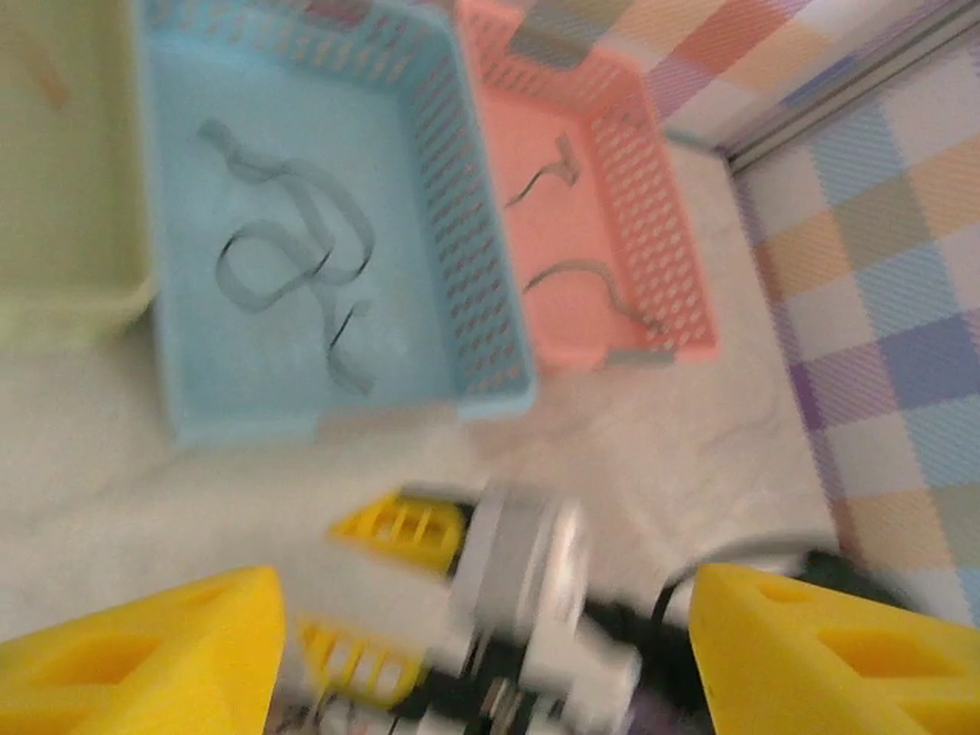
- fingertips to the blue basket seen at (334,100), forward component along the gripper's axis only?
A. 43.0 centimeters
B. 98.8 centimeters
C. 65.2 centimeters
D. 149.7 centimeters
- A. 43.0 centimeters
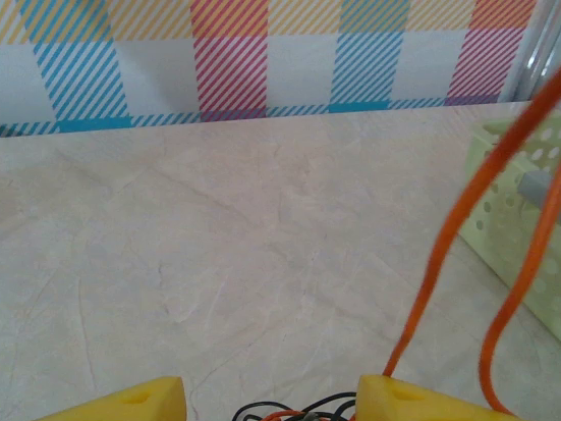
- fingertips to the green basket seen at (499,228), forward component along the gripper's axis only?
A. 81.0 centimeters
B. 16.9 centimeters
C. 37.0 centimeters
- B. 16.9 centimeters
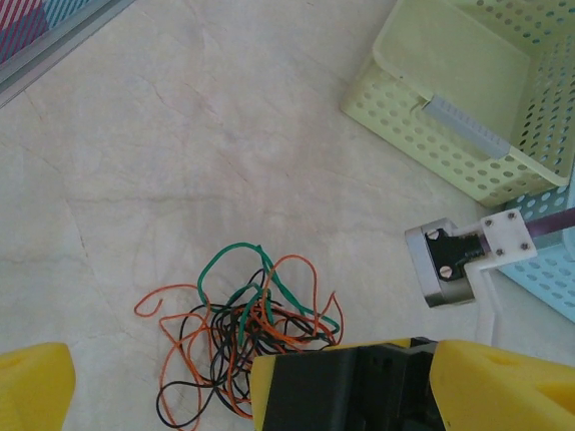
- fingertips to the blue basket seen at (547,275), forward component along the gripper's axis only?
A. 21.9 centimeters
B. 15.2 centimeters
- A. 21.9 centimeters
